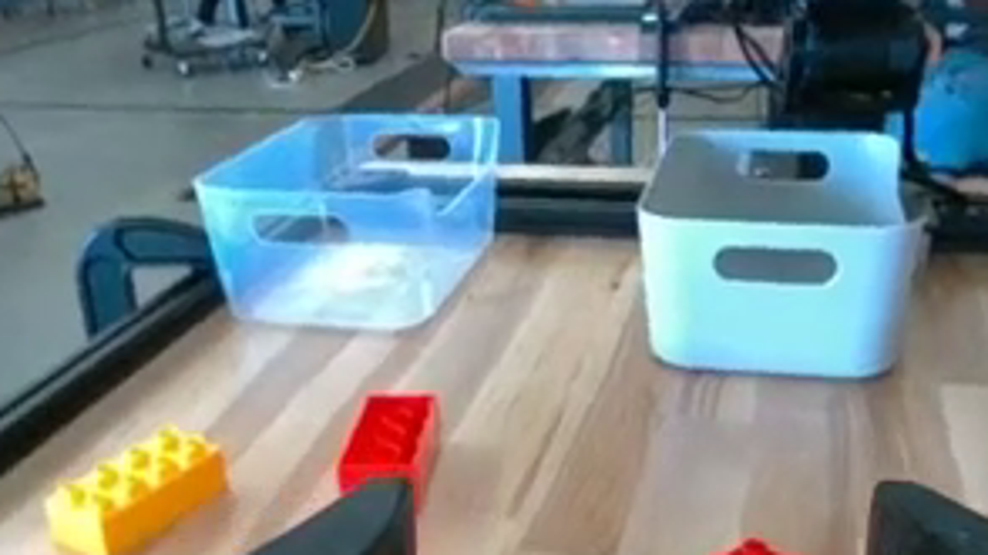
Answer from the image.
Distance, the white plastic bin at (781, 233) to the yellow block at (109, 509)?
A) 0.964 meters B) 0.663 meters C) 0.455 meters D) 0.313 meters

D

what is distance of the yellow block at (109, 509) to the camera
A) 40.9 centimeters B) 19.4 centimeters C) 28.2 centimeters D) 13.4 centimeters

A

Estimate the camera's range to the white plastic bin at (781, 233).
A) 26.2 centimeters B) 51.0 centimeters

B

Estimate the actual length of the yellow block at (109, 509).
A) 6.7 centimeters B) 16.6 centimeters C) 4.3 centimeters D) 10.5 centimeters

A

